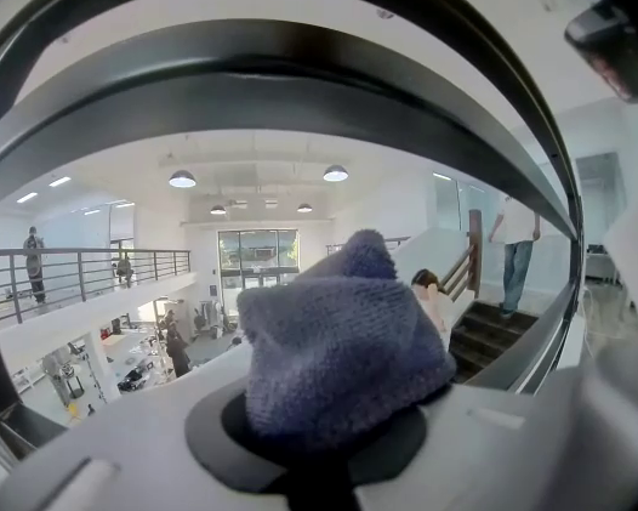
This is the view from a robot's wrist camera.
- pixel (153, 355) depth (from camera): 2.48 meters.
- pixel (314, 182) distance from pixel (220, 221): 3.01 meters.
- pixel (278, 192) depth beyond pixel (155, 185): 2.43 meters.
